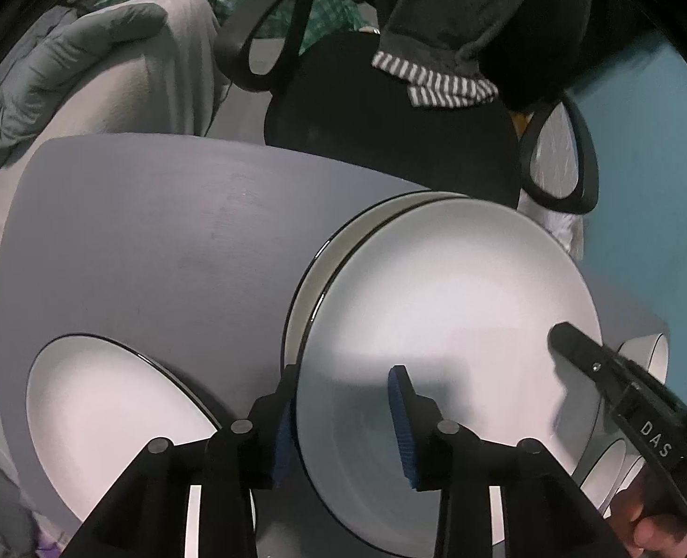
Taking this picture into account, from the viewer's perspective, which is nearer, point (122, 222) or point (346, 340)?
point (346, 340)

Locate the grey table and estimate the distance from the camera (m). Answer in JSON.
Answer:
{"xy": [159, 241], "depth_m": 0.141}

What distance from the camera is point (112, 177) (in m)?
0.14

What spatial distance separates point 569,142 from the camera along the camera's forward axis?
60.1 centimetres

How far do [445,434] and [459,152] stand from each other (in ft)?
1.58

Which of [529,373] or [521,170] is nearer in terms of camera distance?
[529,373]

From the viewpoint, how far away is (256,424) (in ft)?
0.25

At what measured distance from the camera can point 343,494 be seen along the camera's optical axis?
0.09 m

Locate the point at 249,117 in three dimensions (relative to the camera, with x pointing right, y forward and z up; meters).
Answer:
(-0.325, 0.856, 0.570)

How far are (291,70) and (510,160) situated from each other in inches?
16.80

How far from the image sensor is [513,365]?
0.449 feet

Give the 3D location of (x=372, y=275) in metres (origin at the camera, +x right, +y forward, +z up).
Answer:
(0.012, 0.116, 0.001)

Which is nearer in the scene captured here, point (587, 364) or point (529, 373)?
point (587, 364)

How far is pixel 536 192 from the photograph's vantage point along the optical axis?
0.41m

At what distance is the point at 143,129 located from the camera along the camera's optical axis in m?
0.51

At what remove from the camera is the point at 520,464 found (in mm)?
55

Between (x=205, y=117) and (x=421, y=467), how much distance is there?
102.8cm

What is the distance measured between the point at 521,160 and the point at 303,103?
16.41 inches
